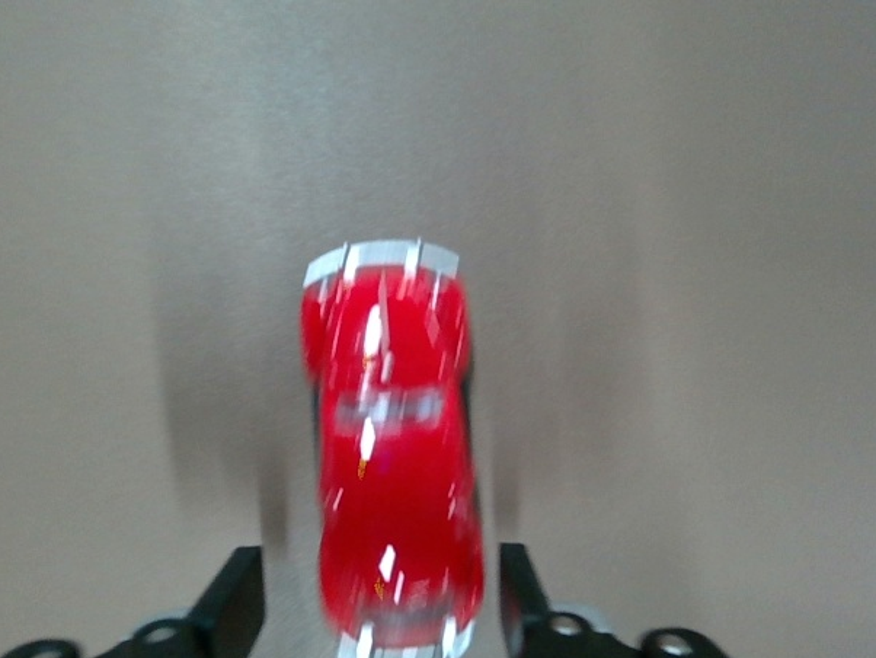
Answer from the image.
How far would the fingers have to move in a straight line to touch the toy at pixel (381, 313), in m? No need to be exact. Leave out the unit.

0.08

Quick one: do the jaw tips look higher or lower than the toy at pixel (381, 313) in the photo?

lower

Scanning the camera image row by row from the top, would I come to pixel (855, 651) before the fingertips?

no

